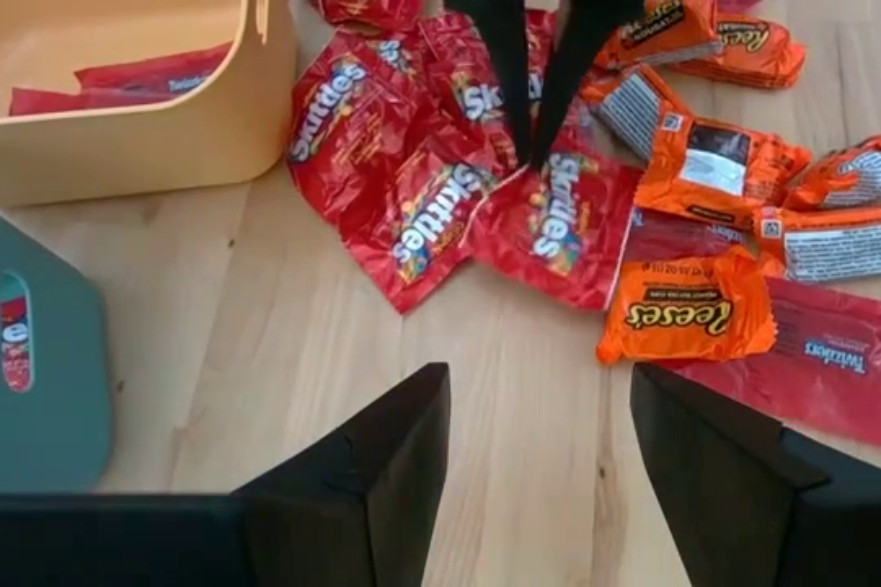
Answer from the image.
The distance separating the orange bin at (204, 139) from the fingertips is 204 millimetres.
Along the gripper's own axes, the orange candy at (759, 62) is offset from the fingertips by 126 millimetres right, 78 millimetres up and 200 millimetres forward.
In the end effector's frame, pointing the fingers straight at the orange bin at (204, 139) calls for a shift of 138 millimetres left and 42 millimetres up.
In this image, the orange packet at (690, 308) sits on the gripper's right.
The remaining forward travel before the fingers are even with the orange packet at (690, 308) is 117 millimetres.
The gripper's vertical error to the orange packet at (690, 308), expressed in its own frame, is 27 millimetres down.
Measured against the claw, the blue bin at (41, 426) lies left.
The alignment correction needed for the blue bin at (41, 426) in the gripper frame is 177 millimetres left and 55 millimetres down.
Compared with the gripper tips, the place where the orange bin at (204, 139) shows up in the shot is higher.
